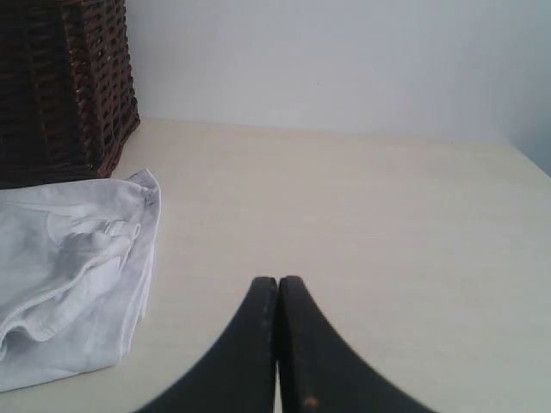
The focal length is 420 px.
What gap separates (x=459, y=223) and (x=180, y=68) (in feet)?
1.470

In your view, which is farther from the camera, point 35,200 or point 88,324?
point 35,200

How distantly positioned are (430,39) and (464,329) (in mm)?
441

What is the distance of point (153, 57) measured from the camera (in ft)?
2.092

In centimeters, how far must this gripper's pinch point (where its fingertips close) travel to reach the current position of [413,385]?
23.9

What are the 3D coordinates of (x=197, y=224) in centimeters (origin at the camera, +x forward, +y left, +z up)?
(44.7, 8.0, -3.6)

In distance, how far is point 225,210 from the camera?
474 millimetres

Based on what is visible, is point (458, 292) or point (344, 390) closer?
point (344, 390)

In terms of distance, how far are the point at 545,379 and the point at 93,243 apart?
36.8 centimetres

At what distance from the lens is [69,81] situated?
0.423m

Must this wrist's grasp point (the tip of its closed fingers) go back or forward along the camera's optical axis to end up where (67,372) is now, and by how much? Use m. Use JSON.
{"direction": "forward", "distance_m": 0.169}

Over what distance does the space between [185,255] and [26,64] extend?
0.238 meters

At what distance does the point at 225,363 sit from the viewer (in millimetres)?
75

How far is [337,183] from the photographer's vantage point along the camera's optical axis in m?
0.553

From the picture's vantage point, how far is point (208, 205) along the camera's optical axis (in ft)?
1.576

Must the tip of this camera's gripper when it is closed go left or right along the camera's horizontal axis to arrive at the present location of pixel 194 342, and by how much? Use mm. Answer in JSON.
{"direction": "left", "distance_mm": 61}

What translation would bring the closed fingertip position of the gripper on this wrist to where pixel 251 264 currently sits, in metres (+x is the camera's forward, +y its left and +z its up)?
(0.282, 0.022, -0.037)

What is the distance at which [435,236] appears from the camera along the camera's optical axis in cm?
47.1

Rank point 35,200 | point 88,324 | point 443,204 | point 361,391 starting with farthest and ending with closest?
1. point 443,204
2. point 35,200
3. point 88,324
4. point 361,391

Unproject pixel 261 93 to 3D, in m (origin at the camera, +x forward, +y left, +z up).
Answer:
(0.671, 0.020, 0.152)

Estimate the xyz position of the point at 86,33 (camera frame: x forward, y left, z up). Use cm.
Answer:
(41.7, 18.3, 15.2)

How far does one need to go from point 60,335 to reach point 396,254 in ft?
1.016

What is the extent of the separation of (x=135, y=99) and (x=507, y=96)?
0.583 m

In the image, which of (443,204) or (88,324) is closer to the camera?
(88,324)

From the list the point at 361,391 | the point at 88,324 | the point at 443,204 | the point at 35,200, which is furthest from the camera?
the point at 443,204

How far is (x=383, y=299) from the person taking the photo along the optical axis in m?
0.379

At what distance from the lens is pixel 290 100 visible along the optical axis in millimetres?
678
